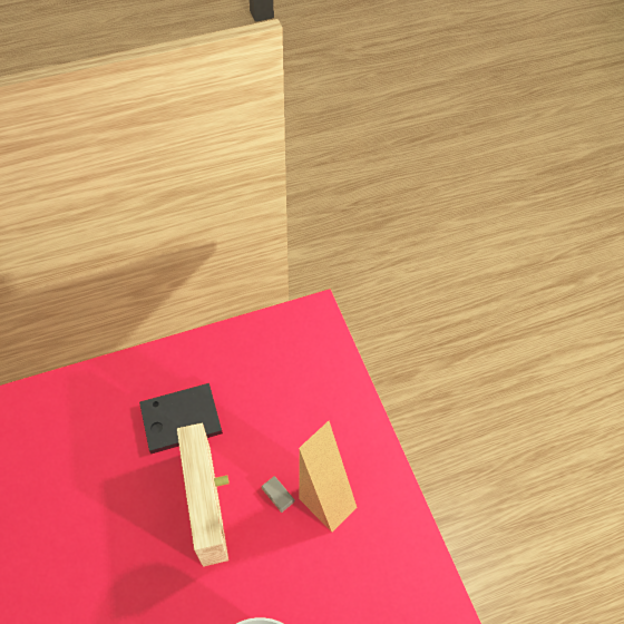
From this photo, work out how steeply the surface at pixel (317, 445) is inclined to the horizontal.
72°

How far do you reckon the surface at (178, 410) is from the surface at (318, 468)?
0.251 m

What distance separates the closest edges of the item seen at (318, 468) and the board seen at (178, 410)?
0.138 m

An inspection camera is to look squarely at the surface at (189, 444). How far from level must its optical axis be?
90°

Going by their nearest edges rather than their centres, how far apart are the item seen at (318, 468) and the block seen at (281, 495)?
0.007 m

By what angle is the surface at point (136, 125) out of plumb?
0°

